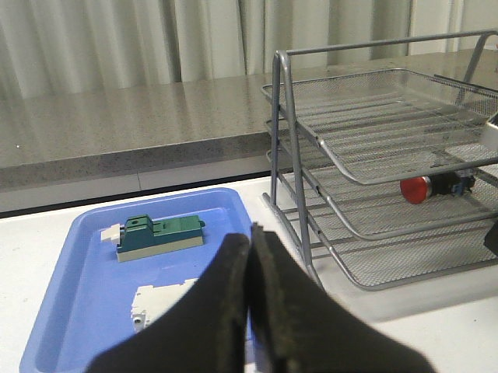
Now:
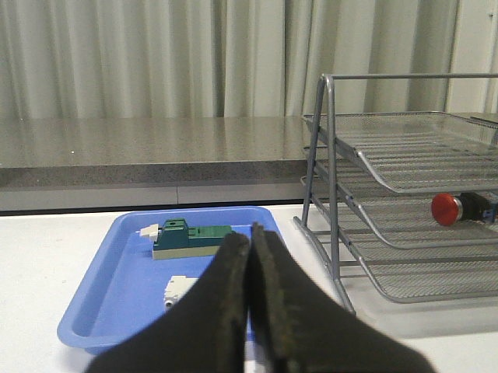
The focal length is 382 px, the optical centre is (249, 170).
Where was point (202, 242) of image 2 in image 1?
[169, 238]
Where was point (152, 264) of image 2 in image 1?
[118, 267]
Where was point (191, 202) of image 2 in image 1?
[155, 187]
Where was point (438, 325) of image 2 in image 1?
[409, 303]
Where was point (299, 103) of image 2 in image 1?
[260, 58]
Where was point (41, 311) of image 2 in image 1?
[4, 338]
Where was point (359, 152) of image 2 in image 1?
[321, 142]
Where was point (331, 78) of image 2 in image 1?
[286, 54]
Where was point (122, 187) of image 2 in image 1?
[77, 181]
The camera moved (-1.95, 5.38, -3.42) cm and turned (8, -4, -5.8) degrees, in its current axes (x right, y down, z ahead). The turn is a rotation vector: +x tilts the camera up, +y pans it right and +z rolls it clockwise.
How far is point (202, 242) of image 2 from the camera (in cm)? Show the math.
In image 1: (169, 238)
Lens distortion: small
Without the rotation = (169, 238) rotated by (-8, 4, 5.8) degrees = (185, 286)
Parallax in y = 286 − 242 = 44 px
Pixels from centre = 286 − 170 = 116 px
Depth = (focal length × move down − pixels from centre × move ahead) ÷ parallax = (382 × 5.38 − 116 × (-3.42)) ÷ 44 = (2055.16 − (-396.72)) ÷ 44 = 2451.88 ÷ 44 = 55.7 cm
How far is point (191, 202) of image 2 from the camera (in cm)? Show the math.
In image 1: (155, 187)
Lens distortion: small
Without the rotation = (155, 187) rotated by (-8, 4, 5.8) degrees = (178, 232)
Parallax in y = 232 − 202 = 30 px
Pixels from centre = 232 − 170 = 62 px
Depth = (focal length × move down − pixels from centre × move ahead) ÷ parallax = (382 × 5.38 − 62 × (-3.42)) ÷ 30 = (2055.16 − (-212.04)) ÷ 30 = 2267.2 ÷ 30 = 75.6 cm
